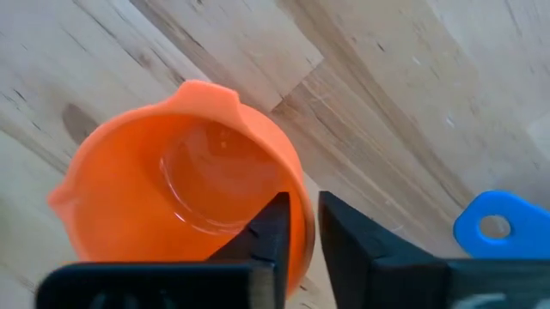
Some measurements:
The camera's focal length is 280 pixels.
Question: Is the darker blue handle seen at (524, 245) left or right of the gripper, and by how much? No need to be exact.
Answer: right: 85 mm

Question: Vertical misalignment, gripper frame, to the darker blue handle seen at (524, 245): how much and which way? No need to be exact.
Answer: down: 15 mm

